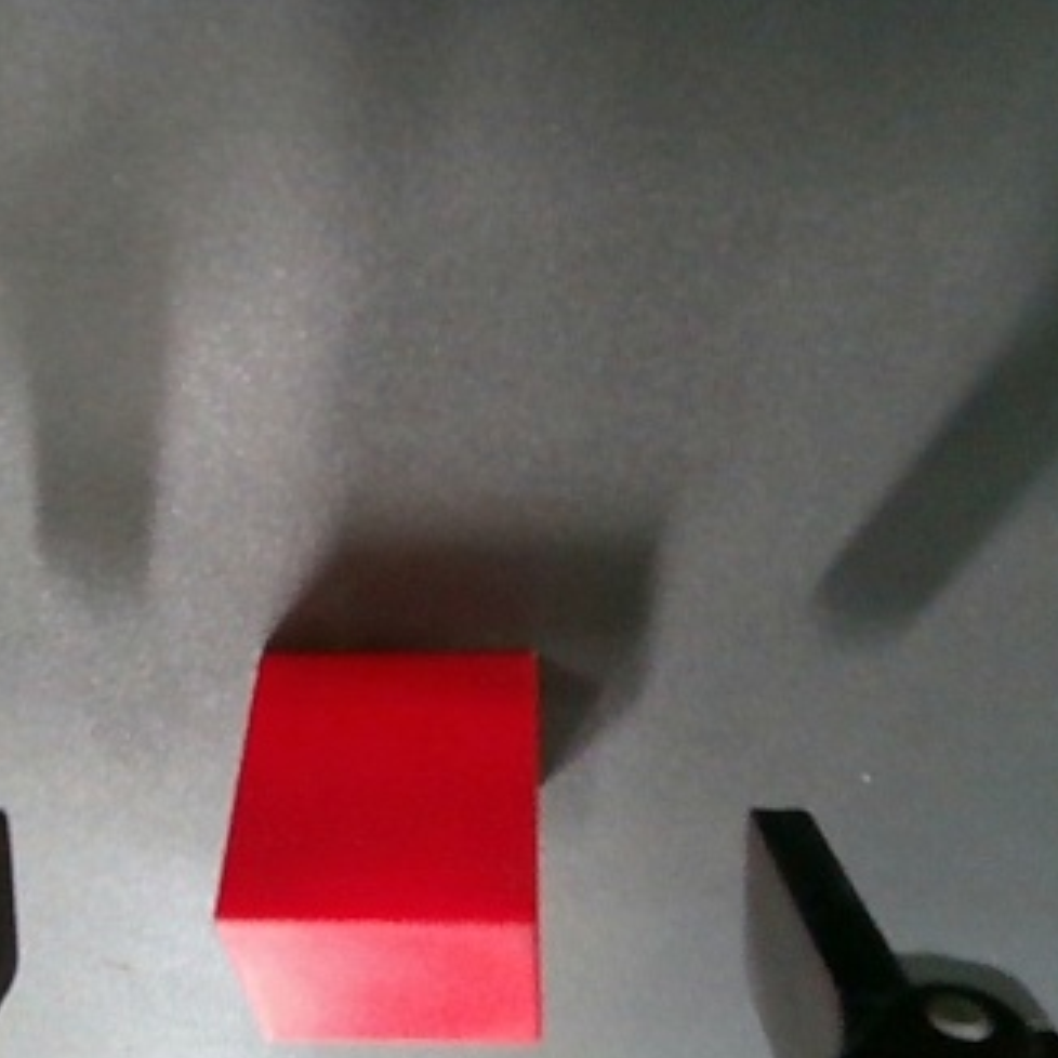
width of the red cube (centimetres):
3.4
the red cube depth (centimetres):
13.9
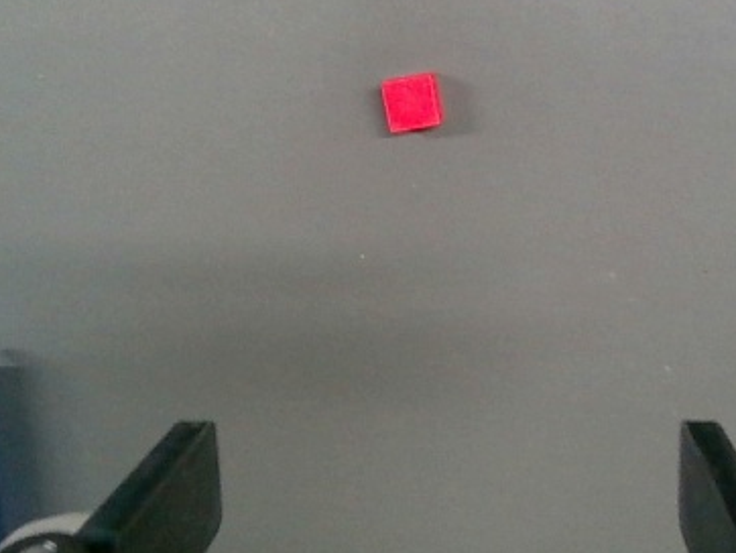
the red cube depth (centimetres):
58.4
